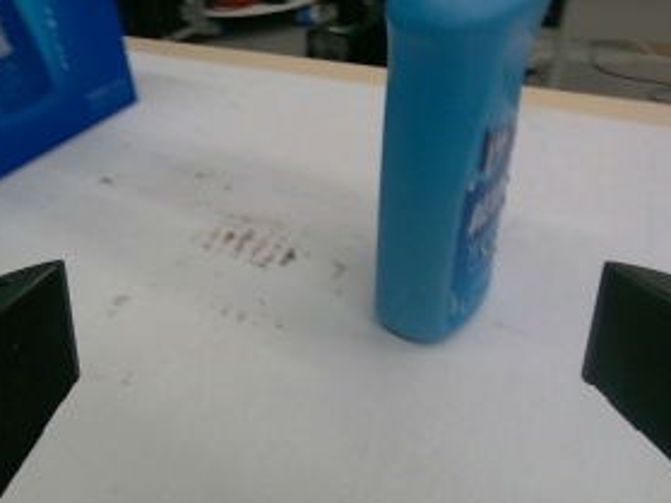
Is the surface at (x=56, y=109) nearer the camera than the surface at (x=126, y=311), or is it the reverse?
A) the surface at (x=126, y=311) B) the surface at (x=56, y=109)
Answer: A
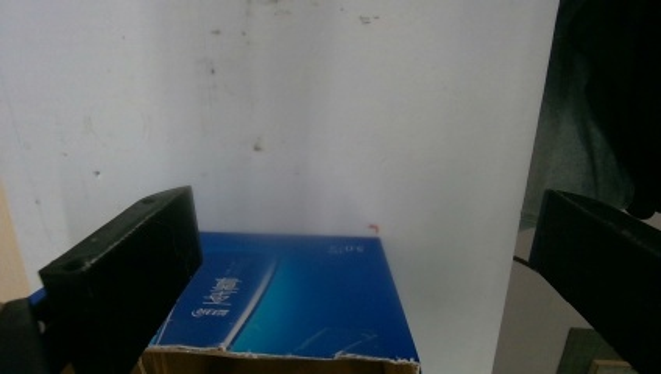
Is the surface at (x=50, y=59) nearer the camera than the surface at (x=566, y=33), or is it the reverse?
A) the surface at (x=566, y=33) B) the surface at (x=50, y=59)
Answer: B
